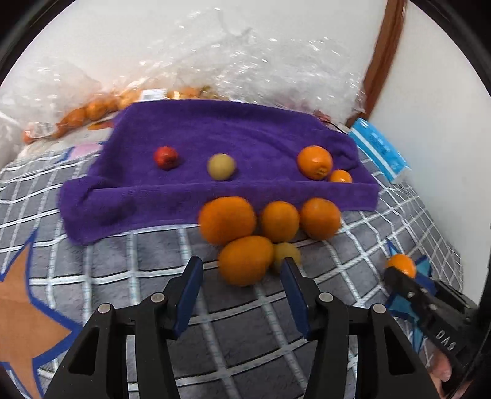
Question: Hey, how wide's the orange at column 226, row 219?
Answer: 1.6 inches

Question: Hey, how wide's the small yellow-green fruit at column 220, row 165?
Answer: 1.1 inches

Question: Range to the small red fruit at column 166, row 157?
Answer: 6.6 inches

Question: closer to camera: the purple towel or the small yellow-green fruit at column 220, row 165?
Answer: the purple towel

